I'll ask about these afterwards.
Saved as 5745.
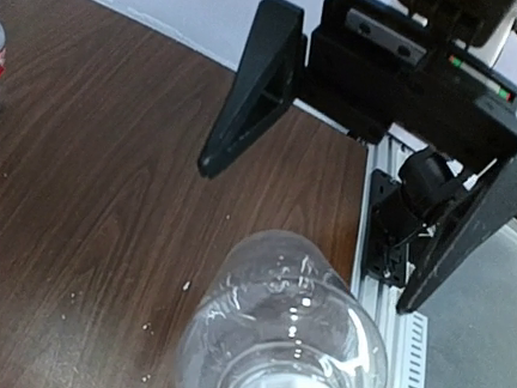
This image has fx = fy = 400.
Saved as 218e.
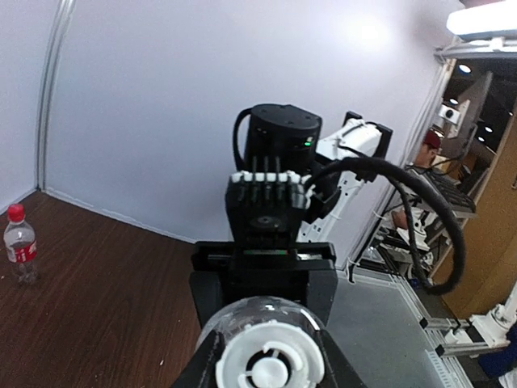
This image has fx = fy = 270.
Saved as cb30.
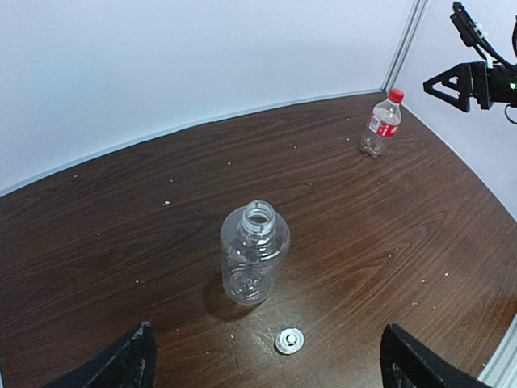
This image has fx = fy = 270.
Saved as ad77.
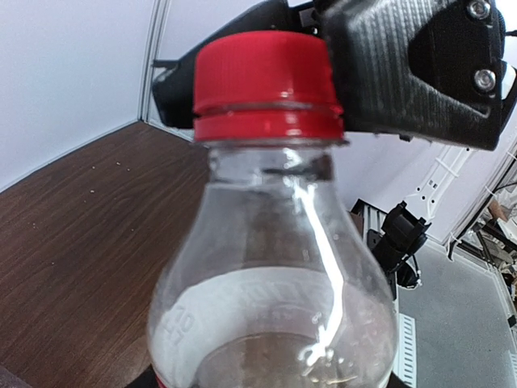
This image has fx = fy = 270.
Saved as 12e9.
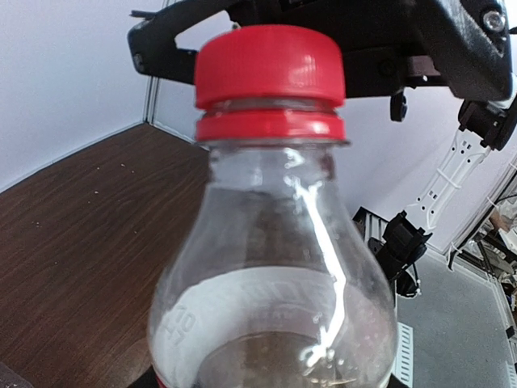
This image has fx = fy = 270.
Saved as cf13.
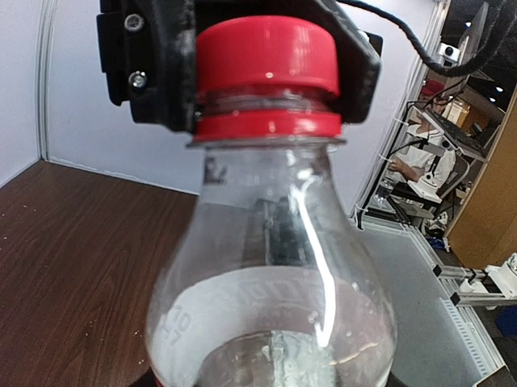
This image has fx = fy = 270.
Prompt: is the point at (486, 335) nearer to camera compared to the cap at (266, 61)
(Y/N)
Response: N

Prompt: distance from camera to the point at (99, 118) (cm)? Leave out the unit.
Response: 64.5

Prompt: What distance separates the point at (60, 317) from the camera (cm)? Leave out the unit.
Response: 30.2

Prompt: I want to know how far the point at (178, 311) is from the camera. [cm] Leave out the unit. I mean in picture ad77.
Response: 6.0

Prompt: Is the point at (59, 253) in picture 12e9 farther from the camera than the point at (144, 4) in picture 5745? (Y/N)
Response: N

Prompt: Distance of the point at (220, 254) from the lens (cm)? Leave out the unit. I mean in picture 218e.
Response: 18.3

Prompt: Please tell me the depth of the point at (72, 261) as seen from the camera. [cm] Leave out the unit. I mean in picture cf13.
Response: 39.7

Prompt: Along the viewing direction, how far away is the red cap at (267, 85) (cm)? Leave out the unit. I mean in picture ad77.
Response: 5.2

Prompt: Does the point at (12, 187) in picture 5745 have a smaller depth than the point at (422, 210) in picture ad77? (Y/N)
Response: Y

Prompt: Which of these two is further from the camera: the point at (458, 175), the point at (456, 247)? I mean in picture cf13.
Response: point at (456, 247)

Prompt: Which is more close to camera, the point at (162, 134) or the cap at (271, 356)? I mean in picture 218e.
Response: cap at (271, 356)

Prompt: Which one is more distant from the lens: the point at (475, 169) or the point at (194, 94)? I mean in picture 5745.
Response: point at (194, 94)

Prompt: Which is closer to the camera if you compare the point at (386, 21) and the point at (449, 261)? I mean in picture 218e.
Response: point at (386, 21)

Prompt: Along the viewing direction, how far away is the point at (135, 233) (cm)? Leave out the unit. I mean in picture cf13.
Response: 51.4

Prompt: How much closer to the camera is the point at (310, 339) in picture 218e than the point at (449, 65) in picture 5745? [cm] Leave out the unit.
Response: 7.2

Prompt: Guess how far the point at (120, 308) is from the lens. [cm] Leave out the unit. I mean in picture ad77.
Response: 31.0

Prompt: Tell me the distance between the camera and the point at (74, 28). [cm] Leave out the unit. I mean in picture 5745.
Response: 52.9

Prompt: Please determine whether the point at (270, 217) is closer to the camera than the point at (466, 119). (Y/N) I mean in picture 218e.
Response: Y

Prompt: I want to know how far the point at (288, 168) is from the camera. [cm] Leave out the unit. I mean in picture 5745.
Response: 54.5

